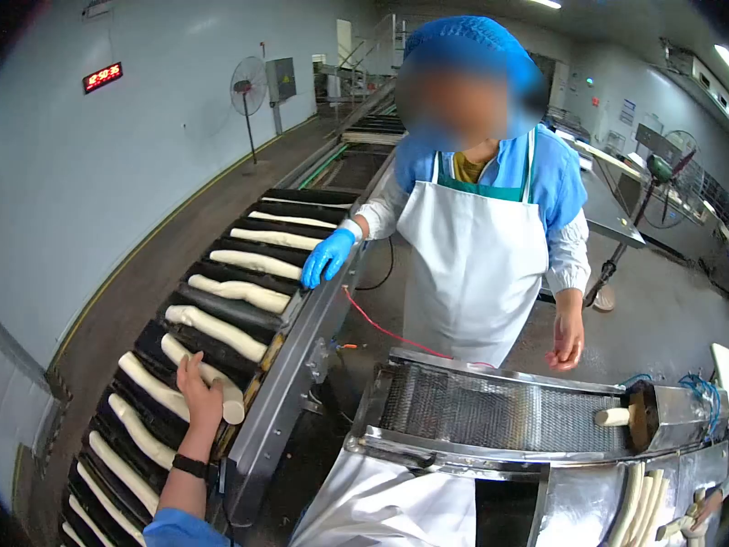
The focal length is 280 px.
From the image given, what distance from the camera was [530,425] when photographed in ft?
1.578

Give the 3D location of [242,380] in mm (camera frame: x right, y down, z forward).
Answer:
(-240, 206, 484)

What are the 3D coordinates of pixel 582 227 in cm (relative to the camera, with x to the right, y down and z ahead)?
(49.9, -11.1, 49.5)

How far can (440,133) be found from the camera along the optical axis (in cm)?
49.9

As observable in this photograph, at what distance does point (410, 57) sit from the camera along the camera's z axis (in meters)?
0.419

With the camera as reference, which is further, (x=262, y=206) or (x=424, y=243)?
(x=262, y=206)

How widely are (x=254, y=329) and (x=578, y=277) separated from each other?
720 mm

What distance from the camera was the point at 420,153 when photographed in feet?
1.842

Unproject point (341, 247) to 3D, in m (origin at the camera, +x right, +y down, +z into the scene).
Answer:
(-0.054, -0.060, 0.652)

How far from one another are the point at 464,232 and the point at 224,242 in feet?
2.287

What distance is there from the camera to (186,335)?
0.562 meters

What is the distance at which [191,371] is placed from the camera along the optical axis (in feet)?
1.326

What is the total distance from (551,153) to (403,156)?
1.093ft

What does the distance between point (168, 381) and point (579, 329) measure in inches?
32.39

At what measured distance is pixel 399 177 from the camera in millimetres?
654

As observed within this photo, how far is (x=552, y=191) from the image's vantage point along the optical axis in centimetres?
43.6

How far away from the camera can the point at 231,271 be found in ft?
2.271

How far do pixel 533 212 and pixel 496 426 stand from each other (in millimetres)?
452

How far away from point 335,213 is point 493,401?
71.5 centimetres
